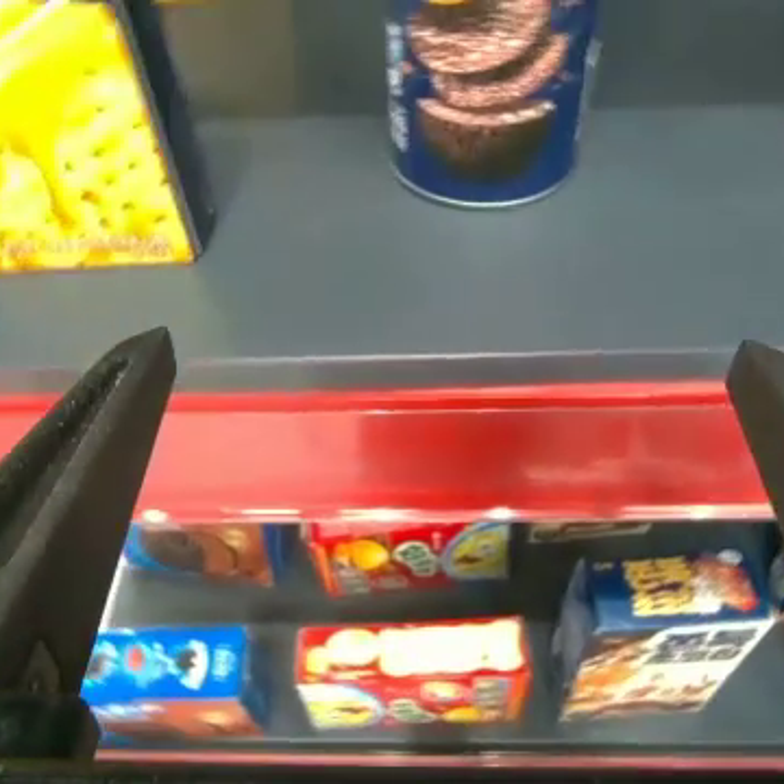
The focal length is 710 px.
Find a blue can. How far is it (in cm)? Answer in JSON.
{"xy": [493, 57], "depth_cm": 18.6}
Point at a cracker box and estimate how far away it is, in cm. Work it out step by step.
Location: (390, 674)
Opposite edges: (296, 679), (529, 668)
Apparent span = sqrt((529 - 296)^2 + (679 - 668)^2) = 233 px
Real span ≈ 14.4 cm
Depth = focal length * real span / apparent span = 710 * 14.4 / 233 = 43.9 cm
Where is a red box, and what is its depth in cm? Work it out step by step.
Location: (373, 556)
Opposite edges: (314, 559), (508, 557)
Apparent span = sqrt((508 - 314)^2 + (559 - 557)^2) = 194 px
Real span ≈ 14.4 cm
Depth = focal length * real span / apparent span = 710 * 14.4 / 194 = 52.7 cm
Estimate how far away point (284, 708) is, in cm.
49.6
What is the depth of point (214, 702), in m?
0.441
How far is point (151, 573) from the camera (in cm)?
56.5
